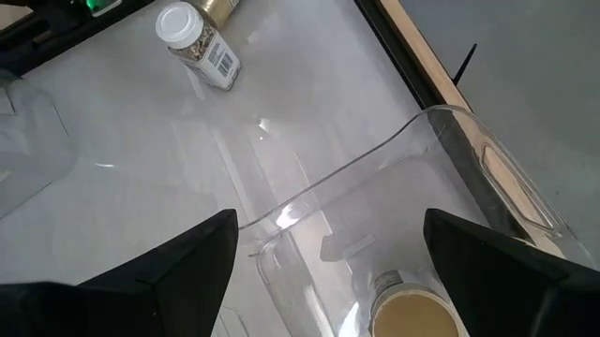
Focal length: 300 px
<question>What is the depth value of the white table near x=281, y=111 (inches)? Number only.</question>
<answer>14.8</answer>
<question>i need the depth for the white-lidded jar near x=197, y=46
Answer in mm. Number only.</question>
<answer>309</answer>
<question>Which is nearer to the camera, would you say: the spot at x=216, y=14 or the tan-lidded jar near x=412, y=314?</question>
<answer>tan-lidded jar near x=412, y=314</answer>
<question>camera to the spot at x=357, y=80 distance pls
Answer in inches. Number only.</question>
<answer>14.4</answer>
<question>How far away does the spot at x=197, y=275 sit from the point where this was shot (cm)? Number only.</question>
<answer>7.5</answer>
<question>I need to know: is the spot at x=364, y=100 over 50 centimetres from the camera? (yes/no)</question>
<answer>No.</answer>
